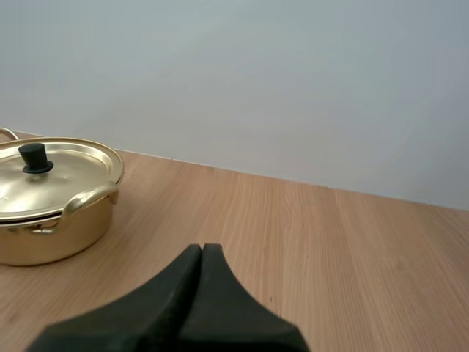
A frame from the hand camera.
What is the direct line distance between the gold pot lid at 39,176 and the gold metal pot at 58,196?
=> 4.0 centimeters
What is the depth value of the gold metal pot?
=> 26.3 centimeters
